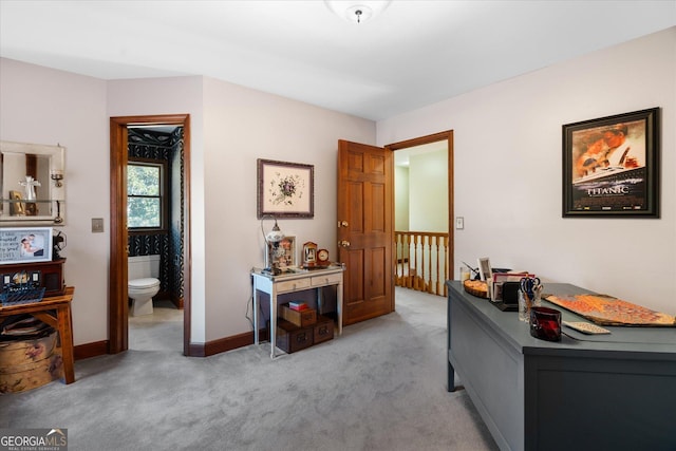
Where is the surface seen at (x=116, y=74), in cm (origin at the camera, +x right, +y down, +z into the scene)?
(-194, -132, 271)

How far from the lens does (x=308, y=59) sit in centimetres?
250

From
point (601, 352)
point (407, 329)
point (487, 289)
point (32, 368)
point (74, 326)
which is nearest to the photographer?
point (601, 352)

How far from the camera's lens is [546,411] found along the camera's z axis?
1202 millimetres

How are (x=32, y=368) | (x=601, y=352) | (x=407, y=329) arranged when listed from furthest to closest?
1. (x=407, y=329)
2. (x=32, y=368)
3. (x=601, y=352)

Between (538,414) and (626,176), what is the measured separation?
195 cm

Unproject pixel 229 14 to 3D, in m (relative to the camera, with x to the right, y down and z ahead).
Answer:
(-0.67, -1.32, 1.93)

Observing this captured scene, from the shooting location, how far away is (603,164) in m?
2.30

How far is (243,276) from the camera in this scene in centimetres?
304

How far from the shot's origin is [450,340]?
2223mm

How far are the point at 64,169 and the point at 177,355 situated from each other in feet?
6.17

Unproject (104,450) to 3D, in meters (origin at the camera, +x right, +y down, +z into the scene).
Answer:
(-1.24, 1.19, 1.64)

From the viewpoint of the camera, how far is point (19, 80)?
2477 mm

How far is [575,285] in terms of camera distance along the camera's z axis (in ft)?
7.80

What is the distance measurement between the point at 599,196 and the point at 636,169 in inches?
10.6

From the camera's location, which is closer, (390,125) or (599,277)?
(599,277)

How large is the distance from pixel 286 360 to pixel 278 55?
99.6 inches

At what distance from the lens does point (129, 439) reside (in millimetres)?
1720

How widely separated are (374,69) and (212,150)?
5.28 ft

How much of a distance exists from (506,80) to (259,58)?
2229 mm

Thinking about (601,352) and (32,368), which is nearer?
(601,352)

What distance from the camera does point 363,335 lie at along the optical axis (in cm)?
330

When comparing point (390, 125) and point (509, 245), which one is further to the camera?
point (390, 125)
